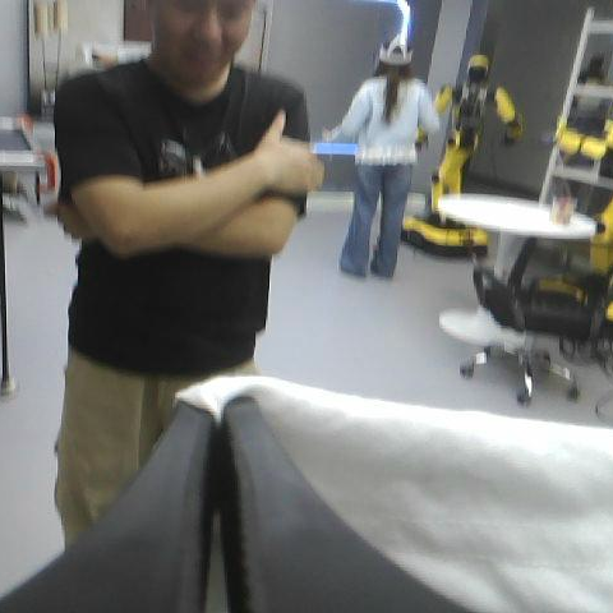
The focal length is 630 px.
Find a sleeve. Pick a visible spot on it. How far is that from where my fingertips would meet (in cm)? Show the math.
Where the fingertips would meet: pixel (224, 440), depth ≈ 12.0 cm
Sleeve: pixel (95, 143), depth ≈ 79.6 cm
Ahead = object depth - fingertip depth = 79.6 - 12.0 = 67.6 cm
Right of the fingertips ≈ -15.4 cm
Down from the fingertips ≈ -19.7 cm
Straight-line distance = sqrt(ahead^2 + right^2 + down^2) = sqrt(67.6^2 + (-15.4)^2 + (-19.7)^2) = 72.1 cm
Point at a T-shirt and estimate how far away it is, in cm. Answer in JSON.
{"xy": [174, 312], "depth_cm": 93.3}
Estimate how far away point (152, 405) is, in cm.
98.7
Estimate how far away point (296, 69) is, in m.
5.047
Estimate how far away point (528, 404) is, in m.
2.707
